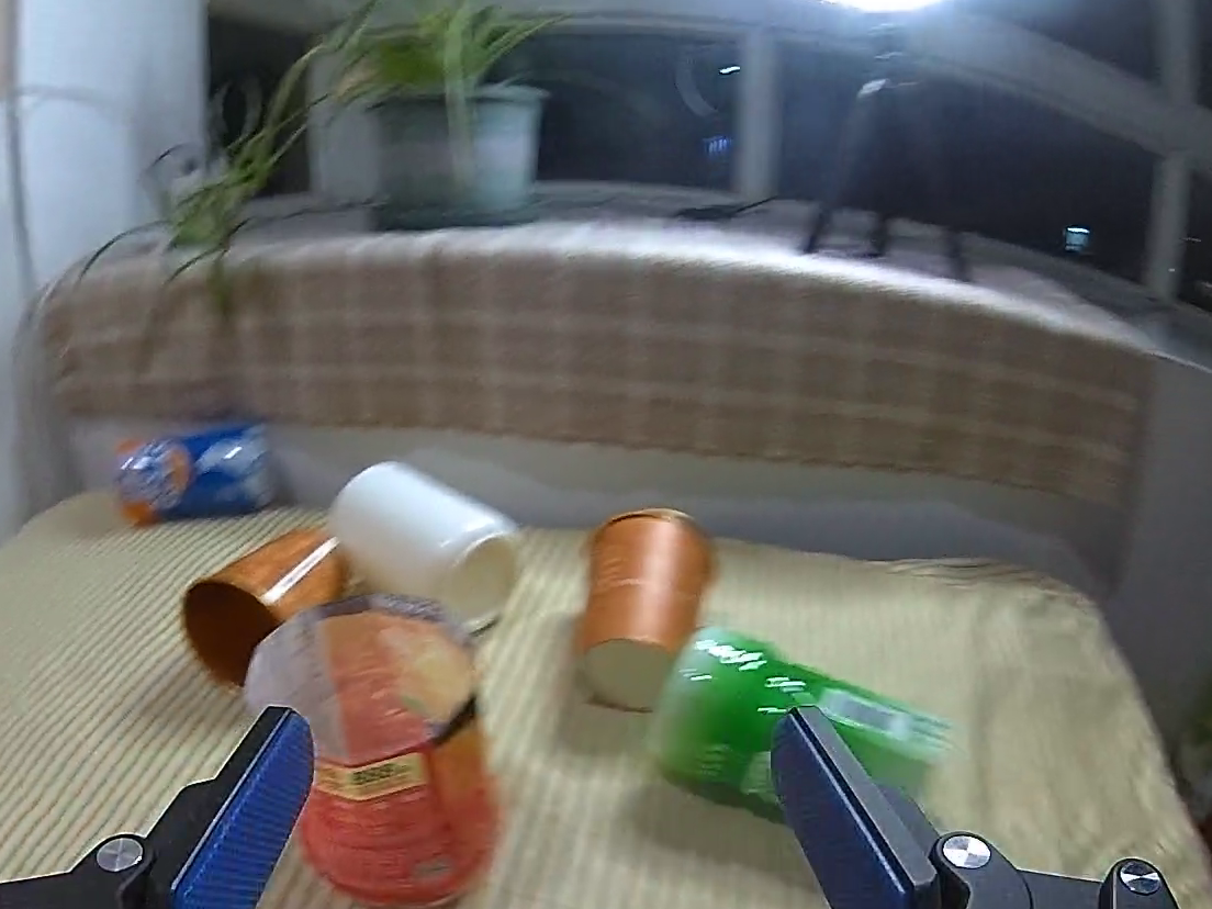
If this photo were mirrored horizontally, would the white cup @ (x=412, y=532) appear to the right or left of the green bottle @ (x=729, y=686)? Answer in JSON.
Answer:
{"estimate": "right"}
Once the picture is rotated 180 degrees, which would have the larger top-origin y pixel value, the white cup @ (x=412, y=532) or the green bottle @ (x=729, y=686)? Answer in JSON.
Answer:
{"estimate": "the white cup"}
Measuring in pixels up from the bottom edge of the photo, is the green bottle @ (x=729, y=686) at a lesser height than the white cup @ (x=412, y=532)? Answer in JSON.
Answer:
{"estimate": "yes"}
If you were aiming the camera, would you swing it left or right to put the white cup @ (x=412, y=532) dead centre? Answer in JSON.
Answer:
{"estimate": "left"}
